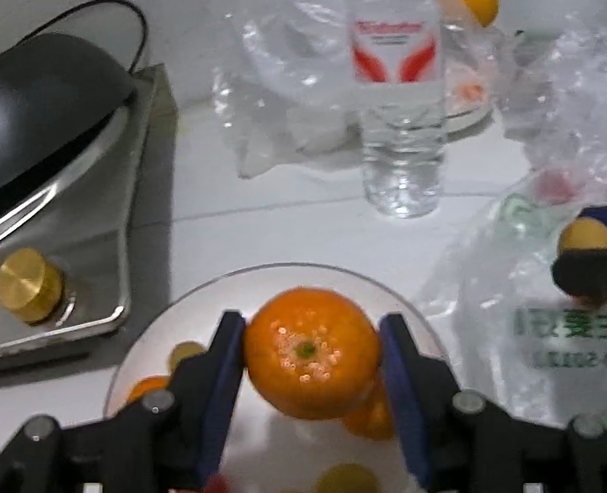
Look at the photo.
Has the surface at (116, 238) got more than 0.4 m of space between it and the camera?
no
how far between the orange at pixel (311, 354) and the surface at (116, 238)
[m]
0.166
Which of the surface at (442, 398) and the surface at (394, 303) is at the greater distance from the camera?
surface at (394, 303)
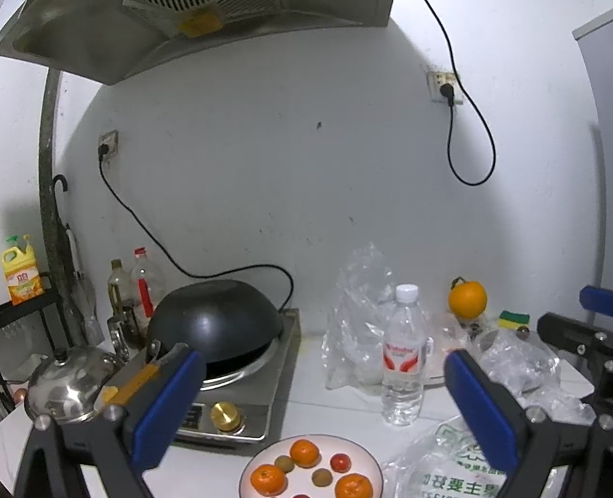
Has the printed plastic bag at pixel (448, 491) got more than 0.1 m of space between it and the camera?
yes
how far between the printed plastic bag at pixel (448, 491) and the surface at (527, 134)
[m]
0.842
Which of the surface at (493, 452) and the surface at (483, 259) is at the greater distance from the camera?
surface at (483, 259)
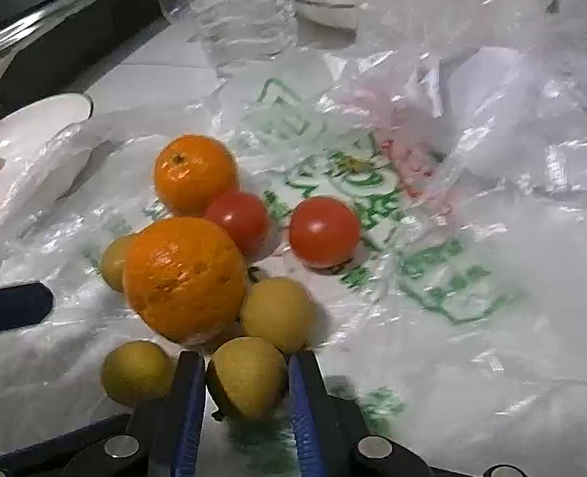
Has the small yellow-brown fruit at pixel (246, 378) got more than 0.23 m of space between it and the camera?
no
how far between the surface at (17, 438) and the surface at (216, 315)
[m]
0.099
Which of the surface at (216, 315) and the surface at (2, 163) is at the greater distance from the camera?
surface at (2, 163)
